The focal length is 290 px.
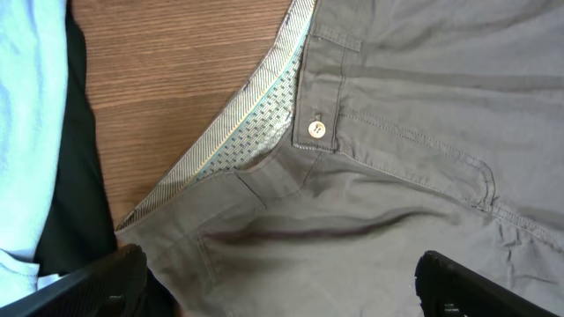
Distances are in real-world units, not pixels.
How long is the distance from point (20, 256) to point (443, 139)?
0.385m

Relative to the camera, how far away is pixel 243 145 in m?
0.265

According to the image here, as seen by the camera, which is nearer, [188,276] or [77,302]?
[77,302]

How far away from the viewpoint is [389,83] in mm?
270

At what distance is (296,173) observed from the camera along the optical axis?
272 millimetres

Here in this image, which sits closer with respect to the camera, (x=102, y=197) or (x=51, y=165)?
(x=51, y=165)

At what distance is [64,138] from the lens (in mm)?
236

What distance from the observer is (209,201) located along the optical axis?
10.44 inches

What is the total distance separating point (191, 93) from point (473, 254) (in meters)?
0.323

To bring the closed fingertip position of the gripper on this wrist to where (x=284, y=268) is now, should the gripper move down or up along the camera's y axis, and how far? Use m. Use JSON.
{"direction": "down", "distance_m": 0.072}

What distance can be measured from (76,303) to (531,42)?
0.387 m

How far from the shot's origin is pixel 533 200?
29.5 centimetres

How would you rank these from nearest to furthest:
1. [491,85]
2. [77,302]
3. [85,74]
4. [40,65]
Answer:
[77,302] → [40,65] → [85,74] → [491,85]

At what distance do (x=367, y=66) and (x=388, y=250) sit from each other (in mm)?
182

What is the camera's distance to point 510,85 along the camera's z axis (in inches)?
11.00

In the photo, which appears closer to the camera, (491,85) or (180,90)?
(180,90)

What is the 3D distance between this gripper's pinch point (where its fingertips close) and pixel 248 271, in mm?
196

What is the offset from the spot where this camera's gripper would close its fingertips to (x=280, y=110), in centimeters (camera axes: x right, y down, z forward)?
(-0.1, -7.9, 17.0)

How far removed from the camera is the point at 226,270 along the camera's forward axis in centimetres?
27.1

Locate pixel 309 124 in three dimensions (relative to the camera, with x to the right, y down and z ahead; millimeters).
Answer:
(25, -32, 268)

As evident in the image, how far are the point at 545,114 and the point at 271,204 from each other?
11.42 inches

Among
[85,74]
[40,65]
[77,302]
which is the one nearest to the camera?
[77,302]

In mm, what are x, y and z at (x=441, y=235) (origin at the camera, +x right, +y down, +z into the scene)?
(162, 78, 290)

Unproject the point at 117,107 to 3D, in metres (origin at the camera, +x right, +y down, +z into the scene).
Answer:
(-0.147, -0.046, 0.253)

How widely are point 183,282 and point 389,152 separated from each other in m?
0.230

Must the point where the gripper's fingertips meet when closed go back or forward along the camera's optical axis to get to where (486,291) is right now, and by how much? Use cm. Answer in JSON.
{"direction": "back", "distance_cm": 3.0}

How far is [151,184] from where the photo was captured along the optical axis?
0.263 m
